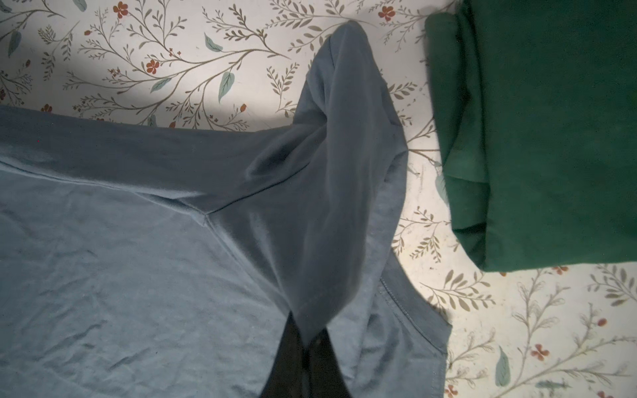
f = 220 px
The camera is separated from the folded dark green cloth t-shirt near <551, 138> by 170 mm.
The distance between the camera and the spot at <393, 187> comes out to 213 mm.
The distance between the lens and the spot at <232, 118> is 242 mm.
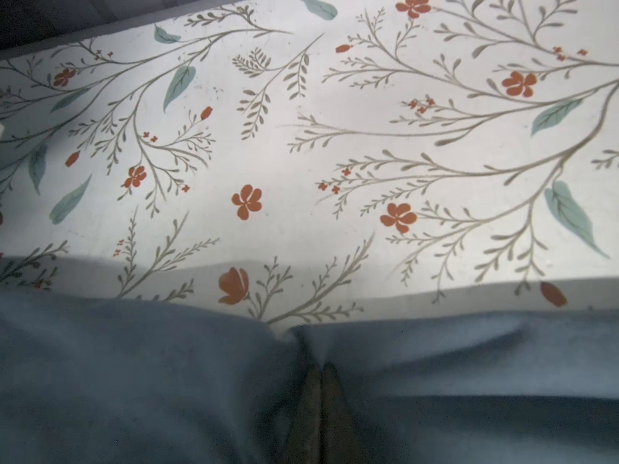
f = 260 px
The camera is separated from the spot at <300, 335> by 109 mm.
The distance between the camera and the spot at <327, 306> comes out to 111 mm.
The distance between the lens and the spot at <325, 428> is 66 mm.
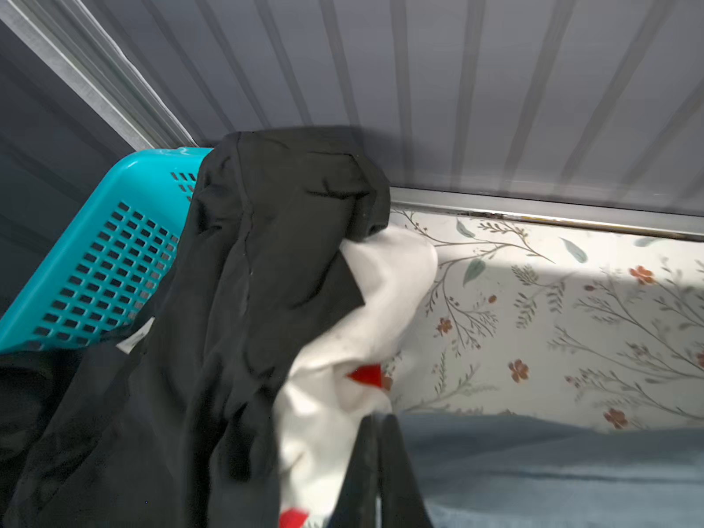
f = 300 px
The camera is separated from the spot at <423, 121> by 293 mm.
The distance between the camera and the turquoise basket near <105, 256> comes out to 294 mm.
The distance between the lens and the spot at <193, 421> is 132 mm.
